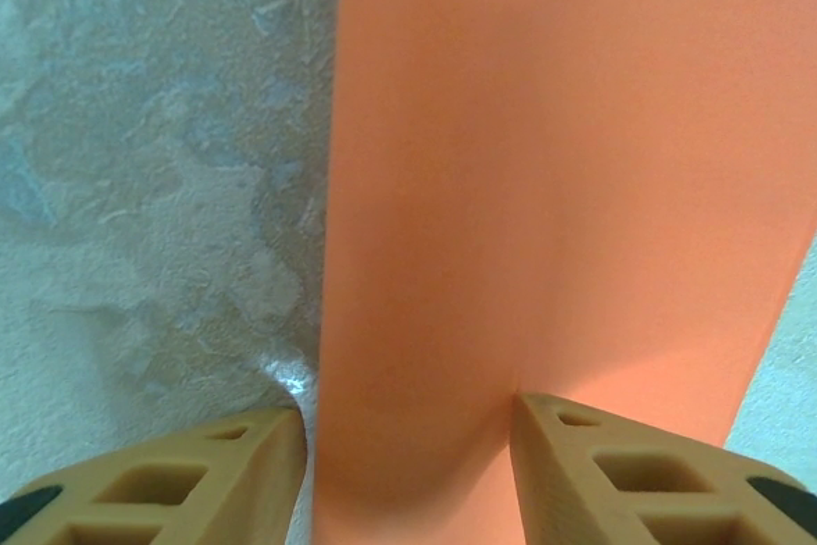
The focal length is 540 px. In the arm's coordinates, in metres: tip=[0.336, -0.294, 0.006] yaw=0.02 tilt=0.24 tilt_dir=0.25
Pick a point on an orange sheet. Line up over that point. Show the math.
Orange sheet: at (587, 121)
Spot straight below the gripper: (396, 419)
Error right in the image ≈ 0.026 m
Error up in the image ≈ 0.051 m
Image right, in the arm's axes = (cos(yaw), sin(yaw)) = (cos(0.02), sin(0.02)) = (1.000, 0.020)
Image up, in the arm's axes = (-sin(yaw), cos(yaw)) = (-0.020, 1.000)
Move = error right × image right + error up × image up = 0.026 × (1.000, 0.020) + 0.051 × (-0.020, 1.000) = (0.025, 0.052) m
Target = tip + move = (0.336, -0.294) + (0.025, 0.052) = (0.361, -0.242) m
Distance to move = √(0.025² + 0.052²) = 0.058 m
Already lined up (within 0.02 m)? 0.058 ≥ 0.02, so no
